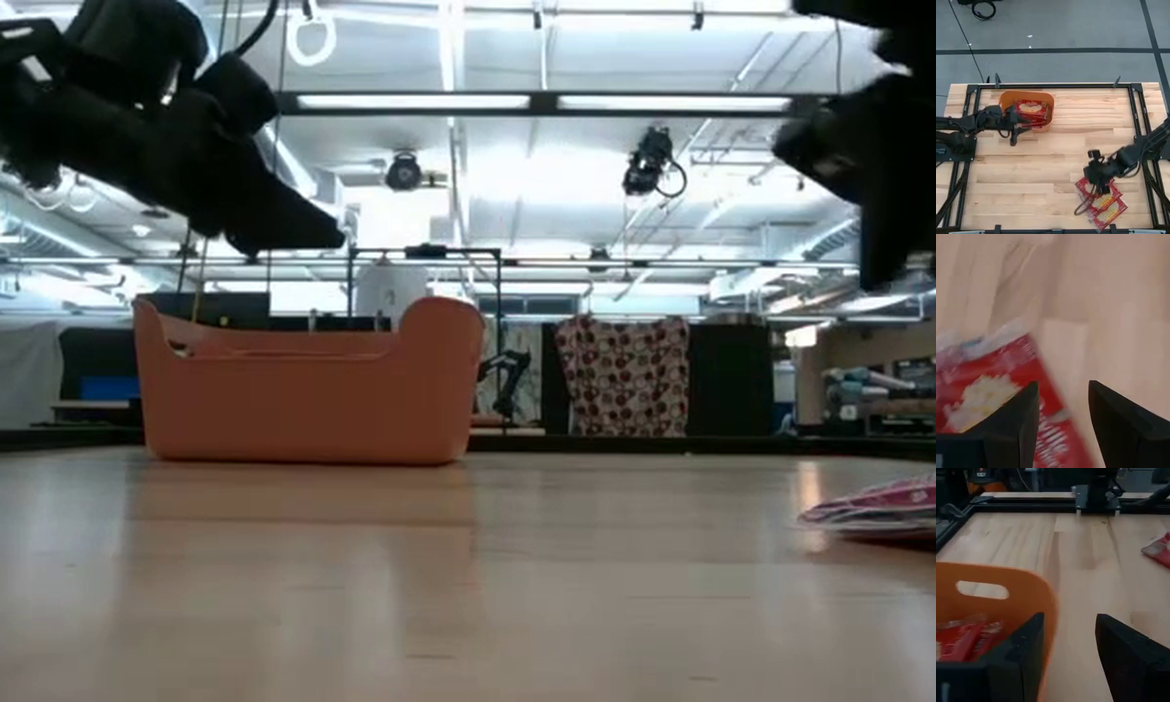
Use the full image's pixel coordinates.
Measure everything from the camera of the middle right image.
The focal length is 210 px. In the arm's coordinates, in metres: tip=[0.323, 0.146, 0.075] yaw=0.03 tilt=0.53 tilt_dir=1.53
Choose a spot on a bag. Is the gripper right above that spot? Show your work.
Bag: at (970, 396)
Going straight down, the gripper lands at: (1055, 388)
Error right in the picture ≈ -0.072 m
Error up in the picture ≈ -0.006 m
Picture right, in the arm's axes = (cos(yaw), sin(yaw)) = (cos(0.03), sin(0.03)) = (1.000, 0.030)
Picture up, in the arm's axes = (-sin(yaw), cos(yaw)) = (-0.030, 1.000)
Move = error right × picture right + error up × picture up = -0.072 × (1.000, 0.030) + (-0.006) × (-0.030, 1.000) = (-0.072, -0.008) m
Target = tip + move = (0.323, 0.146) + (-0.072, -0.008) = (0.251, 0.138) m
Length of the move = √((-0.072)² + (-0.008)²) = 0.072 m
Lined up (within 0.02 m)? 0.072 ≥ 0.02, so no
